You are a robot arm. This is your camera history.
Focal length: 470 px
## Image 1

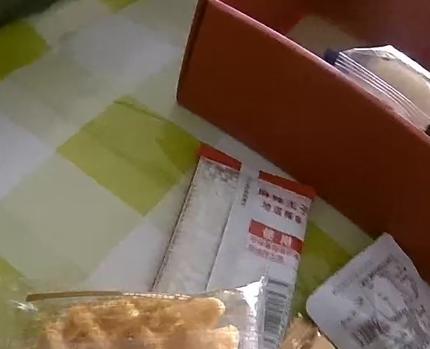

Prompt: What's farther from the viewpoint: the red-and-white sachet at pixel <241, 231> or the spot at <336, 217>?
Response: The spot at <336, 217>.

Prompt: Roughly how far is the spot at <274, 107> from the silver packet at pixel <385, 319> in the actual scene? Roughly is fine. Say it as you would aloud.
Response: Eleven centimetres.

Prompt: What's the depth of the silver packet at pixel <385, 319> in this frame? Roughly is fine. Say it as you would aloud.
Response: Twenty centimetres.

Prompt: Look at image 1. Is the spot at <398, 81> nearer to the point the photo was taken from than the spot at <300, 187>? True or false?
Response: True.

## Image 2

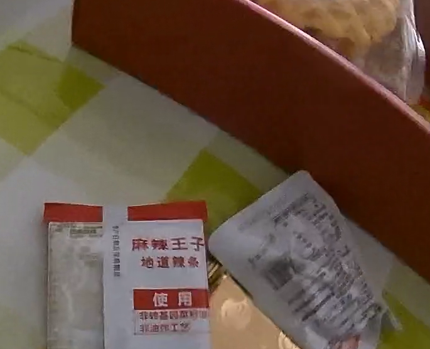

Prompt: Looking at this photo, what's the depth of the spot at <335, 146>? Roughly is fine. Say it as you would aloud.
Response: Twenty-one centimetres.

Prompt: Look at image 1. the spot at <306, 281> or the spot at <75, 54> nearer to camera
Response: The spot at <306, 281>.

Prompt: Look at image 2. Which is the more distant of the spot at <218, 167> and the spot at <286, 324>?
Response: The spot at <218, 167>.

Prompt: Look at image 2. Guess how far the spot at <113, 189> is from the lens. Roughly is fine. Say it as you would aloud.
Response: Nineteen centimetres.

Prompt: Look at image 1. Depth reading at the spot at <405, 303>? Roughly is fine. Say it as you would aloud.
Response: Twenty-one centimetres.

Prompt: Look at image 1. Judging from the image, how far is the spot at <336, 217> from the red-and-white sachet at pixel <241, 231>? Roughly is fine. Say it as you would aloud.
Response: Six centimetres.

